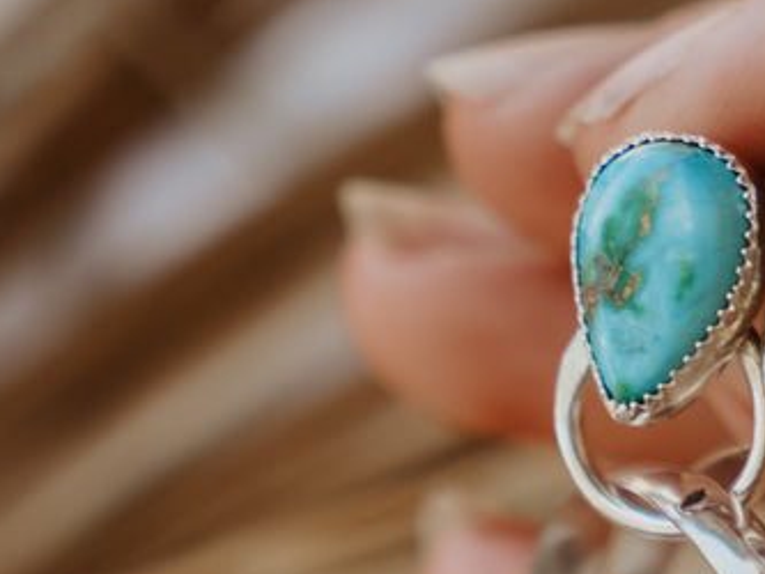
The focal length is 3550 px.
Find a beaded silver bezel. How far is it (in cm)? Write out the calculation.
Position in the image: (729, 308)
Edge pixels: (662, 416), (692, 134)
Size in the image = sqrt((692 - 662)^2 + (416 - 134)^2) = 284 px
Real size: about 1.5 cm
Depth = focal length * real size / size in the image = 3550 * 1.5 / 284 = 18.8 cm
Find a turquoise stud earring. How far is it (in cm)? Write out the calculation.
Position in the image: (660, 301)
Edge pixels: (632, 524), (683, 138)
Size in the image = sqrt((683 - 632)^2 + (524 - 138)^2) = 389 px
Real size: about 2.0 cm
Depth = focal length * real size / size in the image = 3550 * 2.0 / 389 = 18.3 cm
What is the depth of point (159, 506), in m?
0.275
